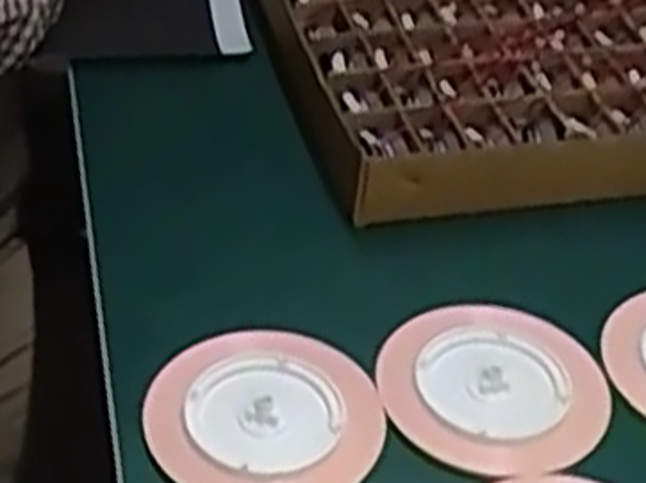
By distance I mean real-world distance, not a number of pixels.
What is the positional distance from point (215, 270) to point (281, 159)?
0.261 feet

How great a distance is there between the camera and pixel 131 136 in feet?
2.34

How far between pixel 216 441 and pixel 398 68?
0.872 feet

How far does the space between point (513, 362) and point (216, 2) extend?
38.7 centimetres

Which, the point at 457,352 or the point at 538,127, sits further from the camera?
the point at 538,127

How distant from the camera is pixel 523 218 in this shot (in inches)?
26.99

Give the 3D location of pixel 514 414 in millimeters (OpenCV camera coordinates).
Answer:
(84, 76, 558)

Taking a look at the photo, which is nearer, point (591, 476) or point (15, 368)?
point (591, 476)

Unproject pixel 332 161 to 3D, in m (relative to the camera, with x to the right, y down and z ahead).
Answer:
(0.005, -0.042, 0.658)

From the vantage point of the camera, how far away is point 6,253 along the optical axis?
2.771 feet

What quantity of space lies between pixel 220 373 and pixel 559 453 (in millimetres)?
151

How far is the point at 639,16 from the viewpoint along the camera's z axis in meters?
0.77

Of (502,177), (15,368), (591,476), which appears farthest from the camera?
(15,368)

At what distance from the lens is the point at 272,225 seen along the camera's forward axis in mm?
666

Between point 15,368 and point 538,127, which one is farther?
point 15,368

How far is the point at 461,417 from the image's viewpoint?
554 mm

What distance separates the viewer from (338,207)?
661 mm

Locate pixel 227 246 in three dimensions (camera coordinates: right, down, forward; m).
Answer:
(-0.050, 0.003, 0.660)

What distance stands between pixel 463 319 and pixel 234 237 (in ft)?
0.45

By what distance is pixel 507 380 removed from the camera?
568 millimetres

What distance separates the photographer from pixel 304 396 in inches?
21.58

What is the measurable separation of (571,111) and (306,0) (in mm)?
185

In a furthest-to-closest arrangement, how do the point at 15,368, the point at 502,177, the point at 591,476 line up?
1. the point at 15,368
2. the point at 502,177
3. the point at 591,476
